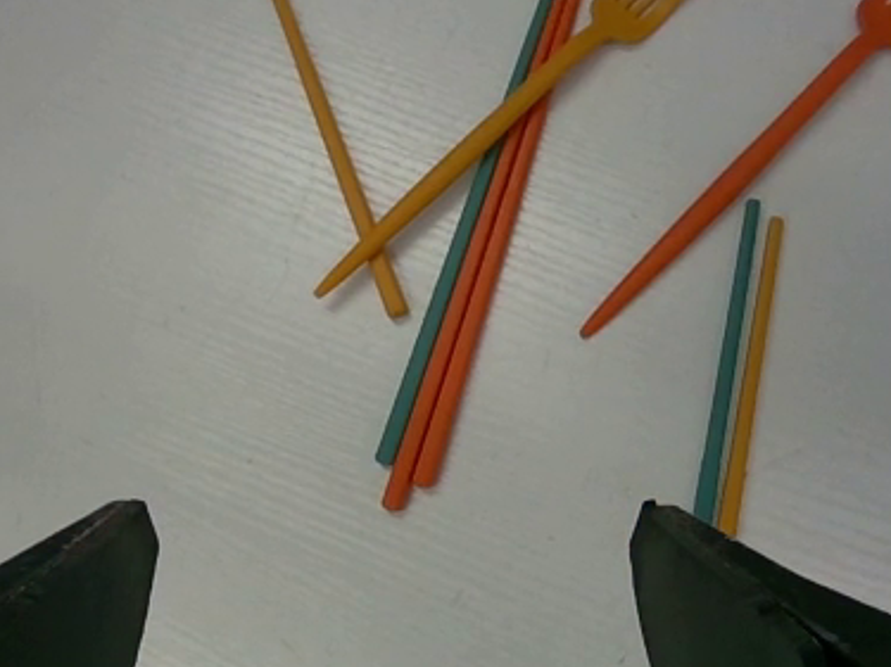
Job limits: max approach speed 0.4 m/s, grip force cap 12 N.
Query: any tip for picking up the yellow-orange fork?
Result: Grip it across the handle and lift straight up, since it lies over some of the sticks.
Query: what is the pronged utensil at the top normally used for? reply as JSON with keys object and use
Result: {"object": "fork", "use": "picking up and eating food"}
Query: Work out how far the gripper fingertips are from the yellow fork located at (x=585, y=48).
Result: 21.8 centimetres
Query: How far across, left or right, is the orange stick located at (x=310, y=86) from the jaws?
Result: 2.9 centimetres to the left
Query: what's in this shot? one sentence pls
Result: Colored utensils, including a yellow-orange fork and several thin green, orange and yellow sticks, lie scattered on a pale surface, with two dark gripper fingers at the bottom edge.
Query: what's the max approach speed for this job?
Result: 0.4 m/s
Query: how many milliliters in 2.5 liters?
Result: 2500 mL
